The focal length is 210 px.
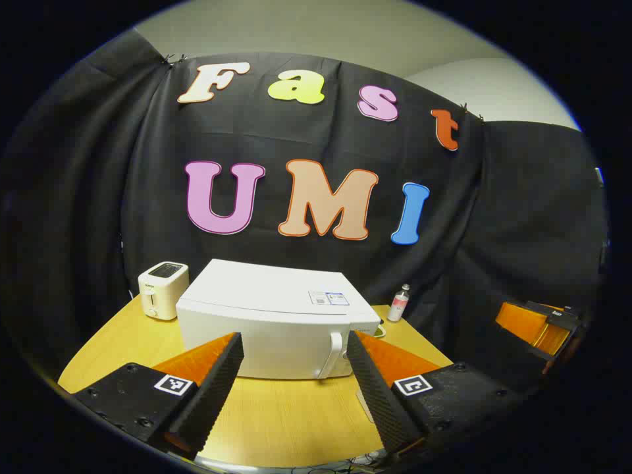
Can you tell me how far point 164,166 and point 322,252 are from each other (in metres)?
0.746

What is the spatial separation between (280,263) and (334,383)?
19.72 inches

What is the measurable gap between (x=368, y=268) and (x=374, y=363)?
741 millimetres

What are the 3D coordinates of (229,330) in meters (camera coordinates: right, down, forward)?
(-0.145, 0.183, 0.304)

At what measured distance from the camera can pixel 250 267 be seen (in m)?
0.527

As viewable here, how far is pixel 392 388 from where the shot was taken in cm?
6.7

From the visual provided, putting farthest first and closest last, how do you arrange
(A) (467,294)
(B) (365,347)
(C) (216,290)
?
(A) (467,294) → (C) (216,290) → (B) (365,347)

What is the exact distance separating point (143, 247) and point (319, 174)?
76.8cm

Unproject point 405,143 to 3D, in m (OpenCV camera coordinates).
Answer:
(0.389, -0.448, 0.761)

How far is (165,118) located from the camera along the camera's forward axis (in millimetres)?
596

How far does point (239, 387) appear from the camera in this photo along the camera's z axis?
1.089 feet

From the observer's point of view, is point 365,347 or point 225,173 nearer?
point 365,347

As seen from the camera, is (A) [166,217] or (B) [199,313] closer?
(B) [199,313]

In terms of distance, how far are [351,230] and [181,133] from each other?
2.694ft

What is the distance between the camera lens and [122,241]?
1.958ft

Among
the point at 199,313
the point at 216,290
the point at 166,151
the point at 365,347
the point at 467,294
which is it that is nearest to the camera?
the point at 365,347

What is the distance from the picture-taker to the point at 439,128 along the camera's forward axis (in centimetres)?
74.7

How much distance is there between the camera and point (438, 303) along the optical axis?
916 millimetres

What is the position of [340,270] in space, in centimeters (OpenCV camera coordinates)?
(9.3, 14.7, 79.3)

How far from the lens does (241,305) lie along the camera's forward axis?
331mm

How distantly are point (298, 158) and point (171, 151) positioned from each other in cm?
52.5

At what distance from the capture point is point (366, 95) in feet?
2.358
